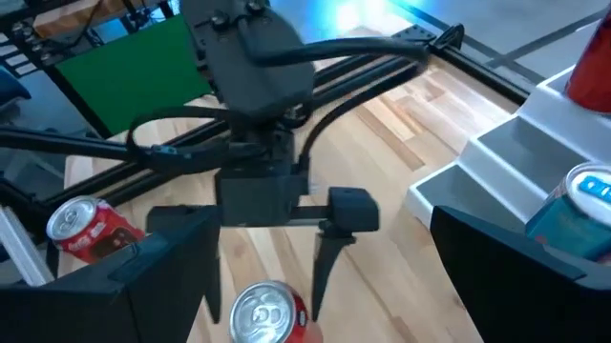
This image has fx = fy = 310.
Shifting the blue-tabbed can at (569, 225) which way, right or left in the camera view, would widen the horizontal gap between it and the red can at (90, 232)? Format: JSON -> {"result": "right"}
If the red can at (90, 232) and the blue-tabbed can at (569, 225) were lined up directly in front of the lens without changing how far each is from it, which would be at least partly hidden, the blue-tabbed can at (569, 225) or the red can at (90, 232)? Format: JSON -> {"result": "the red can"}
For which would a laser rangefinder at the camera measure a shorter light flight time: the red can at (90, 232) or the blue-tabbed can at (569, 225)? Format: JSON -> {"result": "the blue-tabbed can"}
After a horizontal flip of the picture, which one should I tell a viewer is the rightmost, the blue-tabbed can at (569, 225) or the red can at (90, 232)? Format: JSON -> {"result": "the red can"}
